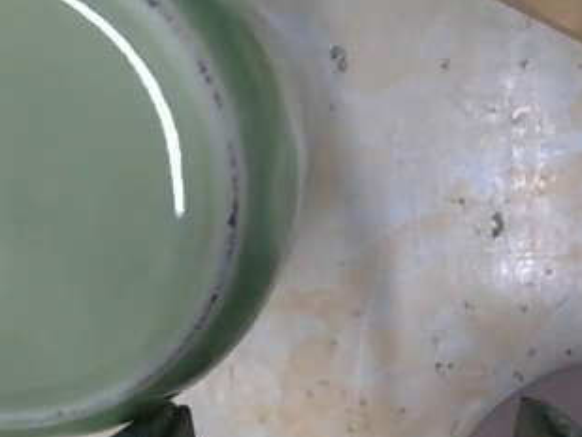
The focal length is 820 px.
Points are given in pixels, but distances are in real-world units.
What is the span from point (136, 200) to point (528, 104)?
0.119 m

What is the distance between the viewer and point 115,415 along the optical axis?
124mm

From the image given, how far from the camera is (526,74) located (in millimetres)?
199

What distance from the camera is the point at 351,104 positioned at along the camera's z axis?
20.1 centimetres

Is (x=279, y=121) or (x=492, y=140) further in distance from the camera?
(x=492, y=140)

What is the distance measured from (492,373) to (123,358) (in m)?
0.122

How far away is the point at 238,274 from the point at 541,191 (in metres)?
0.111

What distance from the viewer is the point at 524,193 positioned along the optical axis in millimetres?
204

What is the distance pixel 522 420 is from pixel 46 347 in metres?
0.082

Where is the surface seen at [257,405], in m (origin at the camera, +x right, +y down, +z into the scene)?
(-0.009, 0.050, 0.214)

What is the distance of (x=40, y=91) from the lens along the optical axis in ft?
0.374

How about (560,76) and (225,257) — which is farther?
(560,76)

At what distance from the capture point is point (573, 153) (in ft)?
0.662

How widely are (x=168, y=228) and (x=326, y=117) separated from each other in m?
0.093

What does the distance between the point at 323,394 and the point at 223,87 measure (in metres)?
0.119

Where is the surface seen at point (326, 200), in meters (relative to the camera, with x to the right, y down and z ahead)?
(0.009, -0.004, 0.205)

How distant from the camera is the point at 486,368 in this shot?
21.1 cm

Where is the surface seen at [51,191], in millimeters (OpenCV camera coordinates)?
(-32, -3, 116)

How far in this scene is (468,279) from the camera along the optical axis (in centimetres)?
20.8

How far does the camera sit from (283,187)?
0.411 ft

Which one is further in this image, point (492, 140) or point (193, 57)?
point (492, 140)
